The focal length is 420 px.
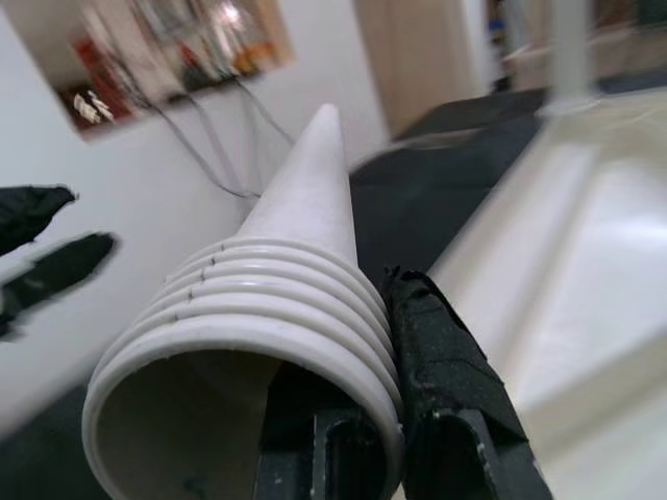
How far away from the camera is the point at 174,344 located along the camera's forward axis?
5.6 cm

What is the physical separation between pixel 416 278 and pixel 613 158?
1.181ft

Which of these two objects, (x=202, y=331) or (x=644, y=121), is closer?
(x=202, y=331)

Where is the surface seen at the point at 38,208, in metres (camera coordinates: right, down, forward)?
(-0.173, -0.022, 0.247)

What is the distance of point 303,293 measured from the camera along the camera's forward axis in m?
0.06

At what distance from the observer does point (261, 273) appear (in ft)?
0.21

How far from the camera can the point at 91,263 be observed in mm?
258

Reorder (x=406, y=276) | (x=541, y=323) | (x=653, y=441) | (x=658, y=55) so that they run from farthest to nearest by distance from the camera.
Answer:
1. (x=658, y=55)
2. (x=541, y=323)
3. (x=653, y=441)
4. (x=406, y=276)

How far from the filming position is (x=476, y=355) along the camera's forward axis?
6.5 cm

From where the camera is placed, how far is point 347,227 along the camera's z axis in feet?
0.34

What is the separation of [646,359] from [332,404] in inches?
7.50

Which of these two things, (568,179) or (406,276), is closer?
(406,276)

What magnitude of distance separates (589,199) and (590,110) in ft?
0.56

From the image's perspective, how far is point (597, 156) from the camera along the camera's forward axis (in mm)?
368

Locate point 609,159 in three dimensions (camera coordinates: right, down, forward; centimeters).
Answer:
(23.7, -7.4, 35.8)

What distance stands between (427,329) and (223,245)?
0.122ft

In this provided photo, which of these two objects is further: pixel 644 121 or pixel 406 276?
pixel 644 121

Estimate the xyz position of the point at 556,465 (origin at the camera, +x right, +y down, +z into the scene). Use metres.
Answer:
(0.087, 0.085, 0.162)

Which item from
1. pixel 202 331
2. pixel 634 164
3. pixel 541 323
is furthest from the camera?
pixel 634 164

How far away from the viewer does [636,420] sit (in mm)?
167

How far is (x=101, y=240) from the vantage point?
0.26 meters

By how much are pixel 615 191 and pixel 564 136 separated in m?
0.13
